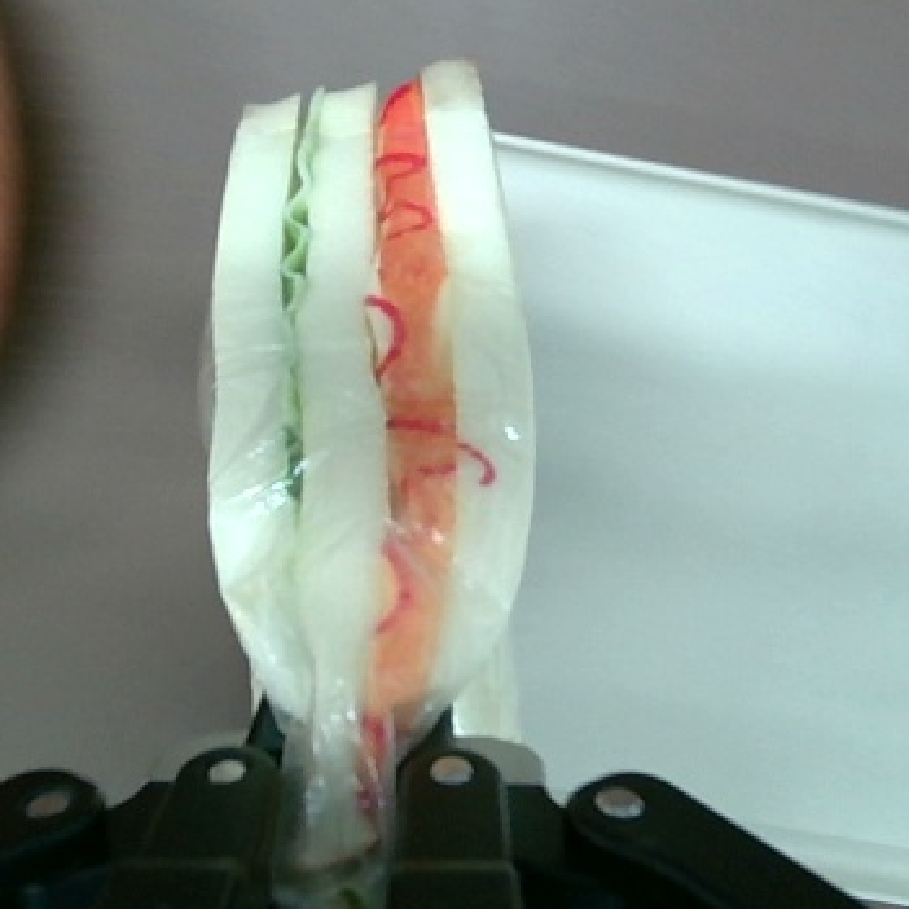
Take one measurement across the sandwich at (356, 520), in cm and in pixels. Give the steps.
Actual size ≈ 4.6 cm
Edges: (211, 520), (529, 520)
Size in pixels = 529 - 211 = 318 px
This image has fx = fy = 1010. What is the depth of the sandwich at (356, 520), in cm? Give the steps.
Distance = focal length · actual size / size in pixels = 1010 · 4.6 / 318 = 14.6 cm
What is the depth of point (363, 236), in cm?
16.9
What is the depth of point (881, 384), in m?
0.359
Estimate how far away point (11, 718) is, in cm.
39.9
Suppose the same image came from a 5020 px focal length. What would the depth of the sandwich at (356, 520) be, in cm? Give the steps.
Distance = focal length · actual size / size in pixels = 5020 · 4.6 / 318 = 72.6 cm
